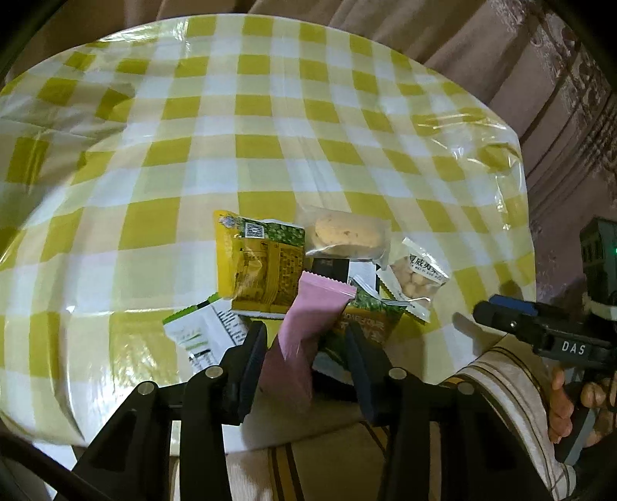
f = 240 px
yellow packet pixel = (x=258, y=265)
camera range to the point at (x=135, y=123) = 0.230 m
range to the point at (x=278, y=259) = 0.158 m
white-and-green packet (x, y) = (x=200, y=334)
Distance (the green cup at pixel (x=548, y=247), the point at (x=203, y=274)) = Green cup not found
